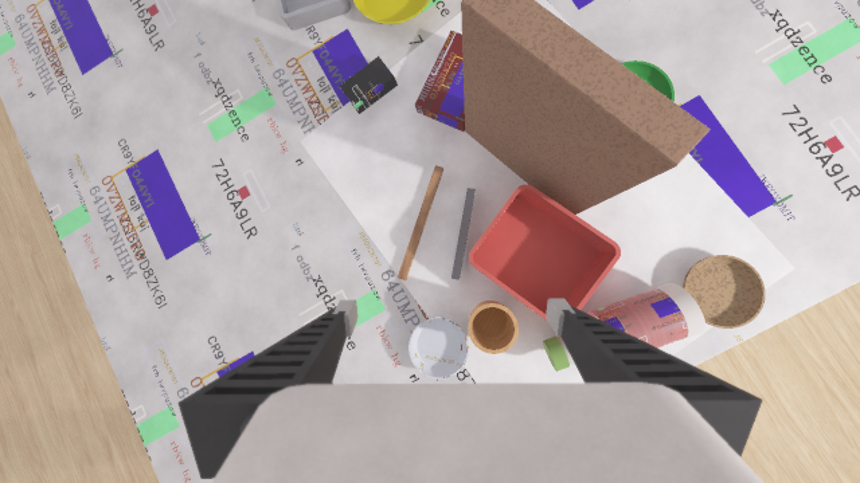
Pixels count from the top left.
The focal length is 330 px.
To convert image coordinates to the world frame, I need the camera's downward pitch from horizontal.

82 degrees.

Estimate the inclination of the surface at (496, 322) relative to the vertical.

90 degrees.

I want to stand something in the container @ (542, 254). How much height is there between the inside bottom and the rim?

4.3 centimetres.

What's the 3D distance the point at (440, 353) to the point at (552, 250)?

16.2 centimetres.

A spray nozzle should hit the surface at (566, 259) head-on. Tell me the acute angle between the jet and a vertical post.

0 degrees.

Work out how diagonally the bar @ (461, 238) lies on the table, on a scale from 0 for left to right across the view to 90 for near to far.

80 degrees.

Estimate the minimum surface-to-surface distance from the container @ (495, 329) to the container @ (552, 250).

1.2 centimetres.

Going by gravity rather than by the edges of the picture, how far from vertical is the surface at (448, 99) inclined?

90 degrees.

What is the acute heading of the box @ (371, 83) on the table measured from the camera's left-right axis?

35 degrees.

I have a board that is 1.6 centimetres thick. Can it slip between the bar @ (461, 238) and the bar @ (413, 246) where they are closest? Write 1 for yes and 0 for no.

1

